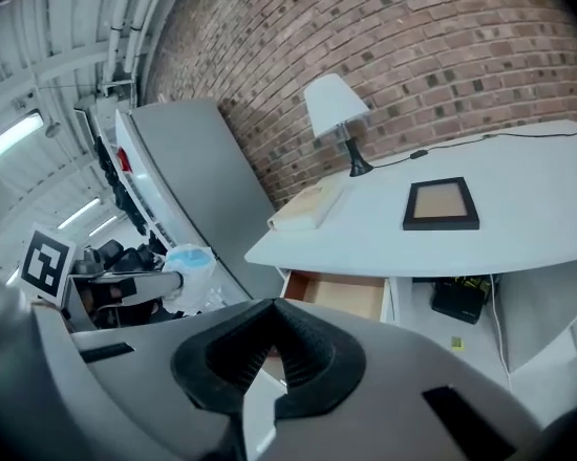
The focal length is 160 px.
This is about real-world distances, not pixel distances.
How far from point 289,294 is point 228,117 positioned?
1.054m

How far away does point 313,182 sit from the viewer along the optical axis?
0.847 m

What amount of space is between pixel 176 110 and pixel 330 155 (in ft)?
2.689

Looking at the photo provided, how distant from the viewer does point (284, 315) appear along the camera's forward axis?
0.092 metres

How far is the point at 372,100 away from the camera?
1.537ft

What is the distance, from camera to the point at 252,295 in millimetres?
839

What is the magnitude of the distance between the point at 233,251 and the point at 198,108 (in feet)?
2.701

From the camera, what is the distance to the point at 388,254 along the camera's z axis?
20.6 cm

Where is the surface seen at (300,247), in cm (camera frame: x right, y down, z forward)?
(2.6, 3.7, 33.8)

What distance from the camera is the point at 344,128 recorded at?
50.5 centimetres

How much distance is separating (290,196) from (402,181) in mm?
704

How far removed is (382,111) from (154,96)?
2.039 metres

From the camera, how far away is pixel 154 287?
14.5 centimetres

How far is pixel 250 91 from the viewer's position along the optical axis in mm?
661

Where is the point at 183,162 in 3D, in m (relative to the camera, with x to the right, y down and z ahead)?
(-0.487, -0.309, 0.607)

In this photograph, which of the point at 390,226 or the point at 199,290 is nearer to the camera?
the point at 199,290

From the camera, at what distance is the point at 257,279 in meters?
0.878

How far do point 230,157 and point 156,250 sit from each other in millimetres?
942

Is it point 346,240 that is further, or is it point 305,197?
point 305,197

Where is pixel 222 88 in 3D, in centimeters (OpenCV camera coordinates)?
(-39.1, -86.0, 70.4)

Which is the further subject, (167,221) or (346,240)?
(167,221)

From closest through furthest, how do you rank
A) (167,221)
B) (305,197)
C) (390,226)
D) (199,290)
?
1. (199,290)
2. (390,226)
3. (305,197)
4. (167,221)

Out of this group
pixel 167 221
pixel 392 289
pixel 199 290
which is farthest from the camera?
pixel 167 221
